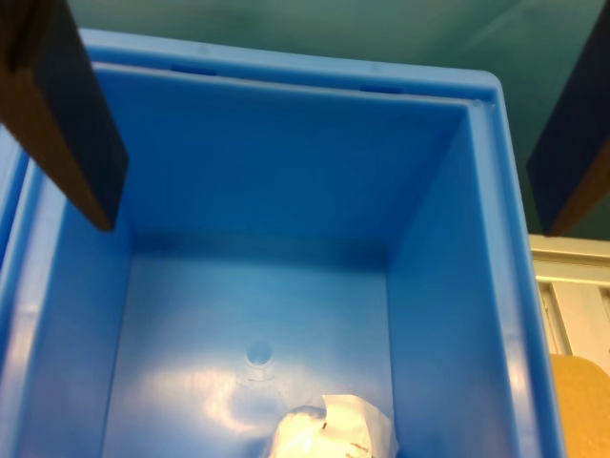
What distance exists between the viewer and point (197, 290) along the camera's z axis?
0.29 metres

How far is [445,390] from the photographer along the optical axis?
0.22m

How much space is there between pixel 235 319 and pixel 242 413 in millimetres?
45

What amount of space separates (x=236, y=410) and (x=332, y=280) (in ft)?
0.27

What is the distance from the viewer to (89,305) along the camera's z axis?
214 millimetres

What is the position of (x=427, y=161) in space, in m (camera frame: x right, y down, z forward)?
(0.049, -0.027, 0.242)

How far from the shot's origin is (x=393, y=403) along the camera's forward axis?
28.2 centimetres

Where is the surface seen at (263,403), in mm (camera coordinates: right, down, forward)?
(-20, 81, 272)

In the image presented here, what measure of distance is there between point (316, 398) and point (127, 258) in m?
0.11

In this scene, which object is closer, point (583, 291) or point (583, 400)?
point (583, 400)

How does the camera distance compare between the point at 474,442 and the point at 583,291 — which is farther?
the point at 583,291

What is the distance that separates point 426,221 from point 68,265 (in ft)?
0.47

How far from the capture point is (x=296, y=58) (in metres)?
0.20

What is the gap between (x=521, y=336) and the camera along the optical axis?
0.18 m

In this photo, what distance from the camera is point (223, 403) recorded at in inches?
10.60

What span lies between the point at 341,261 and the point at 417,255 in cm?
5.8

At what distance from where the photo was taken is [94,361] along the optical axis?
0.750ft

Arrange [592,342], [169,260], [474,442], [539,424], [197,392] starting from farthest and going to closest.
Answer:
1. [592,342]
2. [169,260]
3. [197,392]
4. [474,442]
5. [539,424]

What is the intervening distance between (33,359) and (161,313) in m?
0.13

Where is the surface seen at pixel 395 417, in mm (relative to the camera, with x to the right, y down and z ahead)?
(41, 89, 278)

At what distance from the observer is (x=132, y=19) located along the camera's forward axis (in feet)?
1.26

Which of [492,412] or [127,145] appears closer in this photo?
[492,412]

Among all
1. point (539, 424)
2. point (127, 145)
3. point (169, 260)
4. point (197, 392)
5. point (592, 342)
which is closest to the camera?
point (539, 424)
